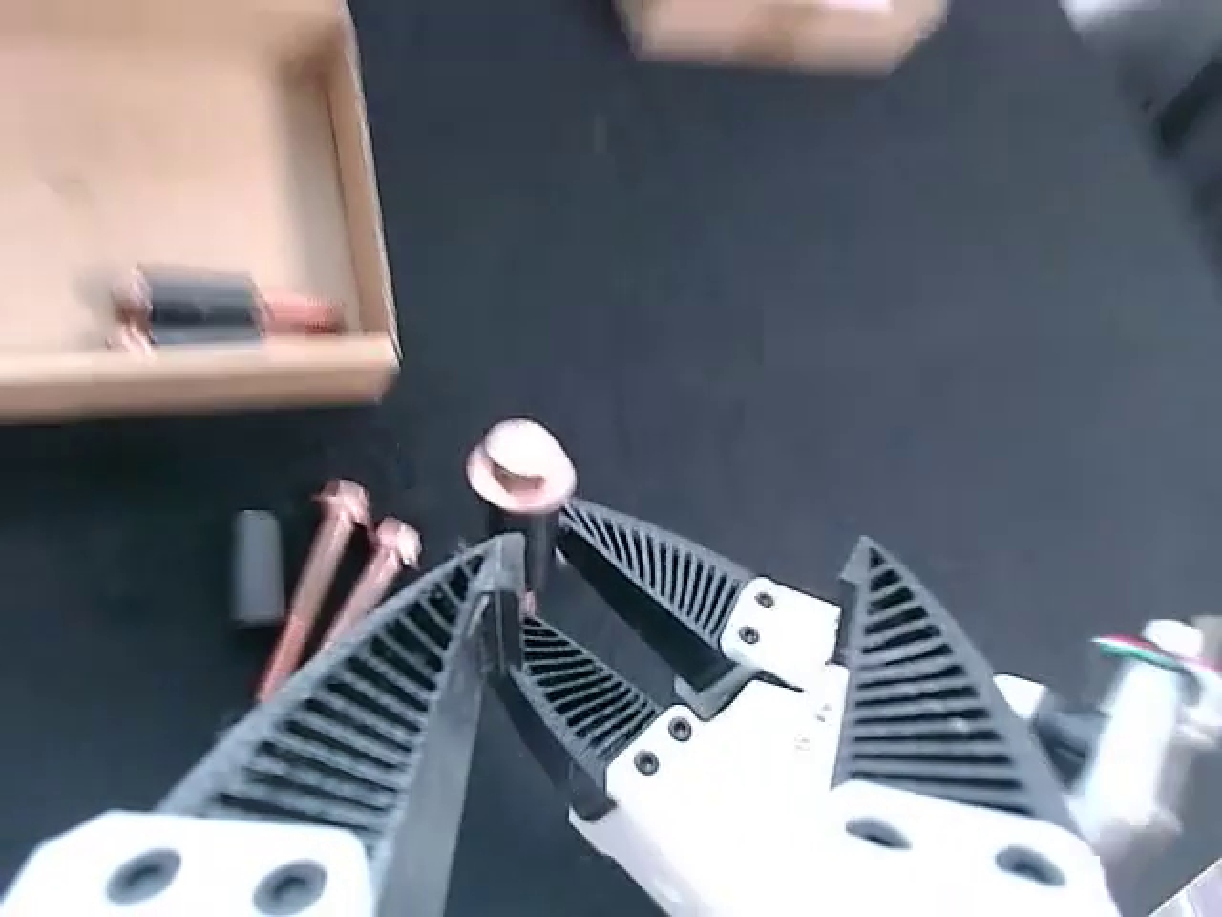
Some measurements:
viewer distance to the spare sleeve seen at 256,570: 0.293 m.
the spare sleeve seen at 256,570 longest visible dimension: 0.040 m.
